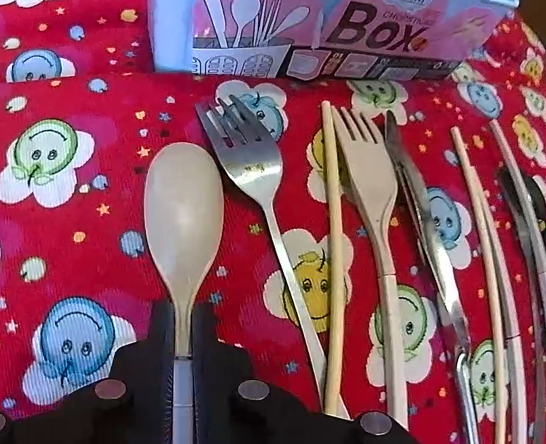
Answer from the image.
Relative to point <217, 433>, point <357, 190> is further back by 84 mm.
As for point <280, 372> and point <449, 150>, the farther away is point <449, 150>.
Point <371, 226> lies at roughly 153 mm from the camera.
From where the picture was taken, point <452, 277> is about 157 mm away.
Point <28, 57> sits 155 mm from the camera.
